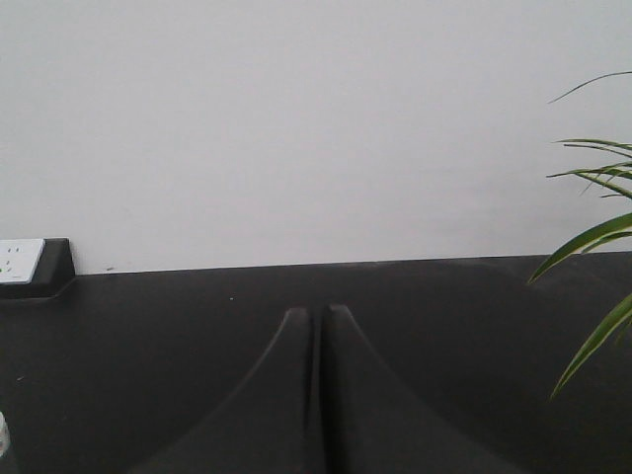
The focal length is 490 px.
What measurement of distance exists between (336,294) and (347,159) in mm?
227

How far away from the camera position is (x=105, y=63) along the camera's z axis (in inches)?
29.28

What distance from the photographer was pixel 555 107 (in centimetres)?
81.9

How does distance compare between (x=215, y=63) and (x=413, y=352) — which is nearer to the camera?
(x=413, y=352)

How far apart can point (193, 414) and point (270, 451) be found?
1.635 feet

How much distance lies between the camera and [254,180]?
2.687 ft

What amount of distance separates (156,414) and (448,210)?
57.6 cm

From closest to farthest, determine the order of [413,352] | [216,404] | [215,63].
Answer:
[216,404]
[413,352]
[215,63]

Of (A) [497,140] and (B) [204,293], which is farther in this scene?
(A) [497,140]

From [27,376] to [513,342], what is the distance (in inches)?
23.37

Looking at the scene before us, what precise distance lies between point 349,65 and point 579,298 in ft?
1.66

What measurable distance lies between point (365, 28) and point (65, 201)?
0.56 meters

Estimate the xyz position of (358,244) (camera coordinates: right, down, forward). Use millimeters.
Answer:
(79, 42, 872)

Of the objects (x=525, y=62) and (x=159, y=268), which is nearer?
(x=525, y=62)

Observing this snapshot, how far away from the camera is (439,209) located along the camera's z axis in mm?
862

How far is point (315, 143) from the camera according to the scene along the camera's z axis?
80.7cm

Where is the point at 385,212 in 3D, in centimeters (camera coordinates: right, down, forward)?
(12.4, -1.4, 85.5)

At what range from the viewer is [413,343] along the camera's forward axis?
626mm

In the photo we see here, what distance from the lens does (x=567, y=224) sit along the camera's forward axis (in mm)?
896

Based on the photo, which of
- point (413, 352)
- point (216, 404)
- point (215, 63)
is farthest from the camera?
point (215, 63)

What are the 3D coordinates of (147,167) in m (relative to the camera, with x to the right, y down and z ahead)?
(-0.272, -0.087, 0.800)

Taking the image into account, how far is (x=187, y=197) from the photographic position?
82.1 cm

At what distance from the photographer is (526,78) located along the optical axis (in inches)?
31.44
